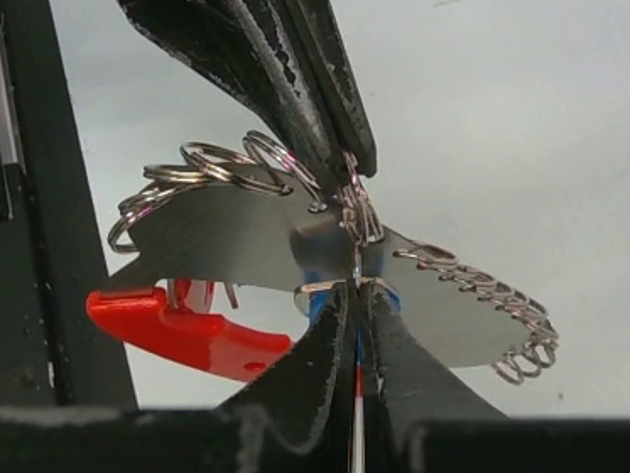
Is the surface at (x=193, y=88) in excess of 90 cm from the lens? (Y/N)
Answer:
N
